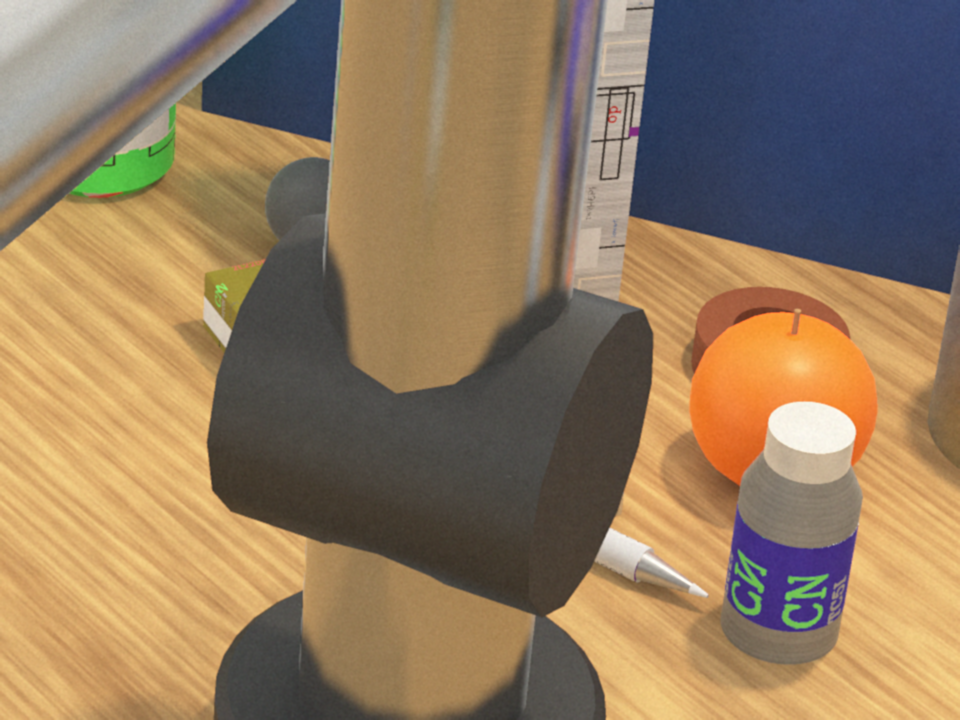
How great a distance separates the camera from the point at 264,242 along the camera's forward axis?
135.7 centimetres

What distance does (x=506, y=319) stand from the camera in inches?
37.71

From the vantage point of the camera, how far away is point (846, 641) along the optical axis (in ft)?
3.845

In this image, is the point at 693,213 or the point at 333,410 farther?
the point at 693,213

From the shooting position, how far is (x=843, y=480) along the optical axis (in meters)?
1.127

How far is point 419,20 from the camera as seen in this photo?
2.965ft

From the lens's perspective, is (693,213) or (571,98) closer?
(571,98)

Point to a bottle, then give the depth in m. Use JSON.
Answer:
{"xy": [794, 538], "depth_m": 1.127}

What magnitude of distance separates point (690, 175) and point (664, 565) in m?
0.245

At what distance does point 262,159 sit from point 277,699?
1.292 feet

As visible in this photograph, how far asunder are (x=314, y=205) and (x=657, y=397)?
0.530ft

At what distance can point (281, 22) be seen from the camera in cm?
140.1

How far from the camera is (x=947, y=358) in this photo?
4.121ft

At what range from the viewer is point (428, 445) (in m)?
0.965

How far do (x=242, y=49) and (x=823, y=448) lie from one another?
40.5cm

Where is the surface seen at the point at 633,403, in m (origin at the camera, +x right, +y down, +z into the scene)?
(0.048, 0.014, 1.025)

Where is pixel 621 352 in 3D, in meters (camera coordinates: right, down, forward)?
(0.043, -0.002, 0.994)

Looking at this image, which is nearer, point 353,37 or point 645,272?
point 353,37
